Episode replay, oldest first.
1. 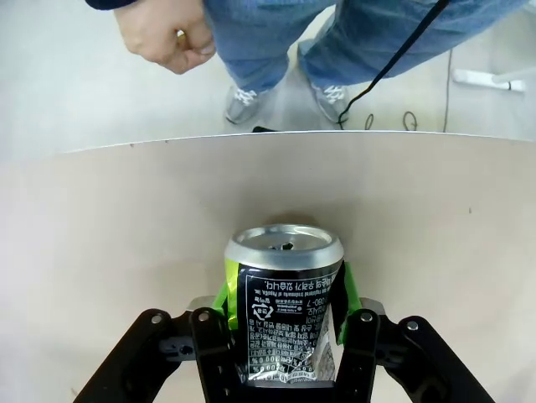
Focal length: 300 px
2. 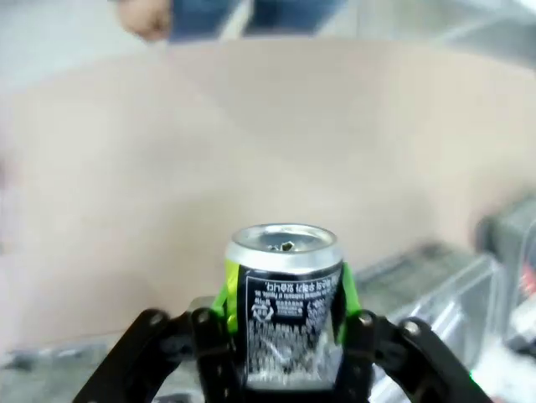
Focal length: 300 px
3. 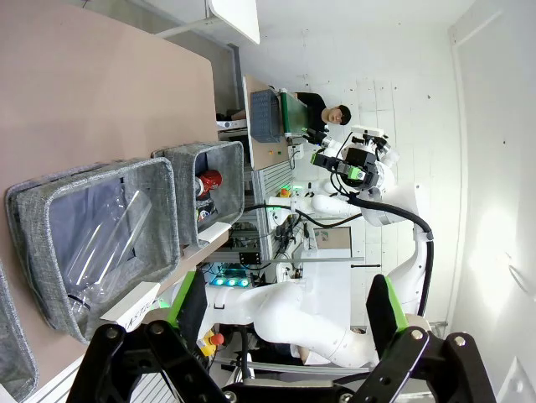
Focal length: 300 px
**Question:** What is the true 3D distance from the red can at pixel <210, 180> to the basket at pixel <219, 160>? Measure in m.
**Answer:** 0.115 meters

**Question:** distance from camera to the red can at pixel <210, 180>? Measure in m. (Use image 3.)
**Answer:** 0.775 meters

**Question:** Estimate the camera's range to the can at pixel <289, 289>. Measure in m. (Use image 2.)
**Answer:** 0.110 meters

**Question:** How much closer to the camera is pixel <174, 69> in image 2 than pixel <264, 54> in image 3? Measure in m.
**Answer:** 2.839 meters

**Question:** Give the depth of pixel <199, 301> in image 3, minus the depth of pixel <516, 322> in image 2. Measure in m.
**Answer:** -0.250 meters

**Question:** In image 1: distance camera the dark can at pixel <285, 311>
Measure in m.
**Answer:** 0.110 meters

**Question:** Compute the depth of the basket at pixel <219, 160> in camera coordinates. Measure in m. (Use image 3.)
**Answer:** 0.870 meters

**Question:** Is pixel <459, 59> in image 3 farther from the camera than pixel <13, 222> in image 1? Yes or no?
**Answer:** Yes

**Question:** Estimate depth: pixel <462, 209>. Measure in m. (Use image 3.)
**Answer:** 2.811 meters

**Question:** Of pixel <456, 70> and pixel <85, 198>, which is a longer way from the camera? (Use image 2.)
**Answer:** Pixel <456, 70>

